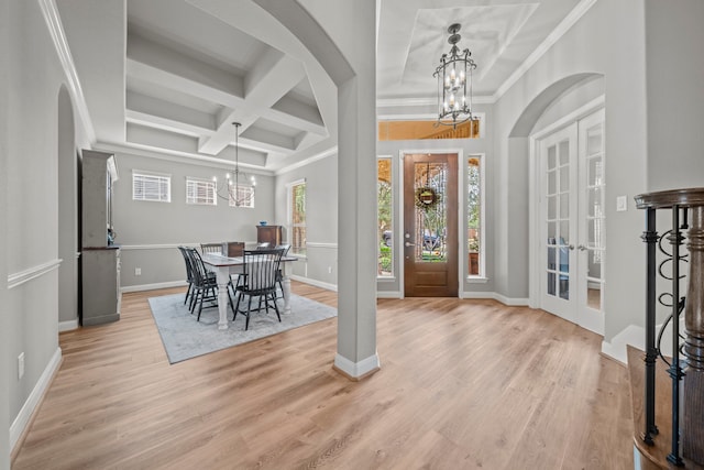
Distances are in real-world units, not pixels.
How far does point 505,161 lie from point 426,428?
12.4ft

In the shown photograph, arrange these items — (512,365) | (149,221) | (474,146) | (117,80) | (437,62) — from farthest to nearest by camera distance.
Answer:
(149,221) → (474,146) → (437,62) → (117,80) → (512,365)

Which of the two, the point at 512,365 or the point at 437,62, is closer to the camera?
the point at 512,365

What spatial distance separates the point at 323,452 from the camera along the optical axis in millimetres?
1393

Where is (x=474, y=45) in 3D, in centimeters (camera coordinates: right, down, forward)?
(147, -227, 333)

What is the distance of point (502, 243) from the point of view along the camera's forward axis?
416cm

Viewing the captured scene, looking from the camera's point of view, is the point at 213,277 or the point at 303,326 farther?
the point at 213,277

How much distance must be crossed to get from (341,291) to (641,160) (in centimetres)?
253

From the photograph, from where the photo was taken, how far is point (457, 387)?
77.0 inches

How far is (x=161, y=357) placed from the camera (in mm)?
2473

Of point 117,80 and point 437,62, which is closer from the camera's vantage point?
point 117,80

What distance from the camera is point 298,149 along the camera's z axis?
6.02 meters

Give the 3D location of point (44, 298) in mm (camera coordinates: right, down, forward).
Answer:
(-2316, 481, 2090)

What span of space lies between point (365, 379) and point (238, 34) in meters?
3.52

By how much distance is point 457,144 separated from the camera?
441 centimetres

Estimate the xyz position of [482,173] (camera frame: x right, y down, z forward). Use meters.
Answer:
(2.05, -0.97, 4.37)

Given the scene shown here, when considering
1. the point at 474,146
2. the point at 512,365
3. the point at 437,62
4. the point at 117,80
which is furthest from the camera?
the point at 474,146

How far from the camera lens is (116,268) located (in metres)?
3.46

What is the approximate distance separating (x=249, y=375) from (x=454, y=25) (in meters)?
3.94

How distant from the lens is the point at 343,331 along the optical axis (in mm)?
2201

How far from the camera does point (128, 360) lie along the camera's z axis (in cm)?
241

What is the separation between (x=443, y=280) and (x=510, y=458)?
3.20m

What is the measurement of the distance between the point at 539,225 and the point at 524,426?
303 cm
